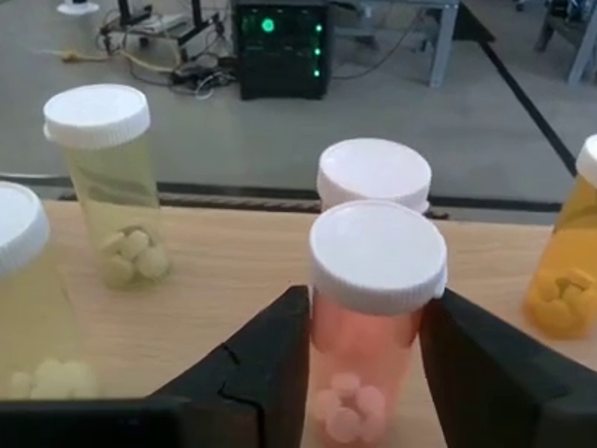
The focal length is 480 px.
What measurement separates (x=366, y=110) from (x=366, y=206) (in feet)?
8.017

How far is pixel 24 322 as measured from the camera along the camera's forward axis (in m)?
0.097

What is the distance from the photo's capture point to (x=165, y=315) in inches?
6.06

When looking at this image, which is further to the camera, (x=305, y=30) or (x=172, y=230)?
(x=305, y=30)

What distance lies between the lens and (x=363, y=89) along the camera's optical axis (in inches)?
104.22

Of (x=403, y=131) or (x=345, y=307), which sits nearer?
(x=345, y=307)

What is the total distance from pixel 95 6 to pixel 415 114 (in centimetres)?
255.4

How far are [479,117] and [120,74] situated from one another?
1962mm

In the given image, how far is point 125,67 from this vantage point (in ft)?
9.119

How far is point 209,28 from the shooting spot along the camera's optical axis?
10.437 feet

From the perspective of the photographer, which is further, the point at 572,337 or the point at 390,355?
the point at 572,337

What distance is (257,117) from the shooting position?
2342mm

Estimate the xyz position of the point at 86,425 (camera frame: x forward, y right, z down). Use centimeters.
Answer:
(3.6, -1.6, 1.5)

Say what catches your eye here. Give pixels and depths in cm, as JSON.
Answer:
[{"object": "pink bottle", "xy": [372, 340], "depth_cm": 9.4}]

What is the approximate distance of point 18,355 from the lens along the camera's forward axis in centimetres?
10.3

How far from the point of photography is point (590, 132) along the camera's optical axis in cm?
233.4

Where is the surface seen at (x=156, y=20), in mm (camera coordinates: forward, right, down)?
(3073, -901, -1295)

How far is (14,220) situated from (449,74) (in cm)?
306.9
